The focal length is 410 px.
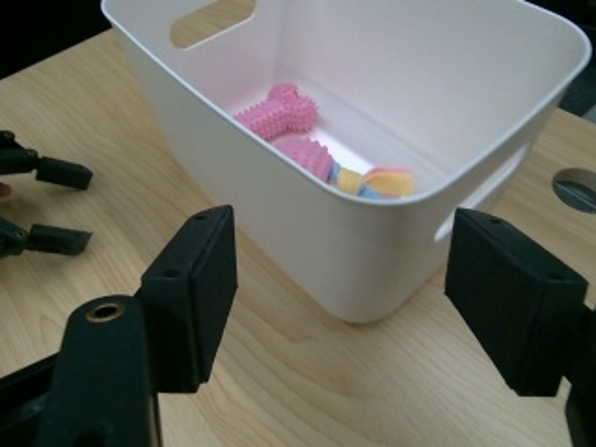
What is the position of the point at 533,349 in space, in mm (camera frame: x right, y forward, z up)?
(42, 71, -22)

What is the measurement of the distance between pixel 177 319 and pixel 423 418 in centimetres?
22.0

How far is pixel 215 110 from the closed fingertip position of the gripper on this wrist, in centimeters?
10.8

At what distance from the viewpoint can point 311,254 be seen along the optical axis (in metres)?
0.22

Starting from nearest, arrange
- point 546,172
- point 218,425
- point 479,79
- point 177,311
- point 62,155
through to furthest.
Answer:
point 177,311, point 218,425, point 479,79, point 546,172, point 62,155

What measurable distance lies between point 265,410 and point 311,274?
0.296ft

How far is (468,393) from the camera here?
24.6cm

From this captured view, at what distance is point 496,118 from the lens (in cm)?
27.3

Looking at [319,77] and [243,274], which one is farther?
[319,77]

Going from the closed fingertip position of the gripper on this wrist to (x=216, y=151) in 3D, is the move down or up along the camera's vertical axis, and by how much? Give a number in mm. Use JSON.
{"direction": "up", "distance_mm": 47}

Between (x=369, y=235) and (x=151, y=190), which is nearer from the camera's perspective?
(x=369, y=235)

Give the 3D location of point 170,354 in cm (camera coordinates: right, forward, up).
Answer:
(-2.3, 7.2, -2.3)

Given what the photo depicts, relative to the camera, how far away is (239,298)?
29.5 cm

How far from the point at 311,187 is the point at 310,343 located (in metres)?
0.14

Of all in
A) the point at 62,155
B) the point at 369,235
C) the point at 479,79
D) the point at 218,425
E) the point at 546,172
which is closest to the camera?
the point at 369,235

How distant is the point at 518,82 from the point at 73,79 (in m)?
0.45

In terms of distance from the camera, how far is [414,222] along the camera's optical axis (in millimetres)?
167

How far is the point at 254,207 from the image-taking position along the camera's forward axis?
0.812ft

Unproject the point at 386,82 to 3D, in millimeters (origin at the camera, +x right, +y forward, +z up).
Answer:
(75, 339, 119)

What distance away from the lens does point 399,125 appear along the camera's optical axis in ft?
1.16

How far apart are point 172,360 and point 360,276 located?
5.60 inches

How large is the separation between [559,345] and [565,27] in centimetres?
21.7

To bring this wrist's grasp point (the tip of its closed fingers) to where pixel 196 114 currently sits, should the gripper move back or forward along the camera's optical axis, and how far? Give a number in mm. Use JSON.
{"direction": "forward", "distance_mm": 106}

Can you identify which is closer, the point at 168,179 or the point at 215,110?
the point at 215,110

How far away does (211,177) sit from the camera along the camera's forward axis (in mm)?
287

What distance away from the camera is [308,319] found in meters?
0.28

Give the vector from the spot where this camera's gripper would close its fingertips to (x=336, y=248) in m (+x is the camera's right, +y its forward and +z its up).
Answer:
(0.006, 0.079, -0.005)
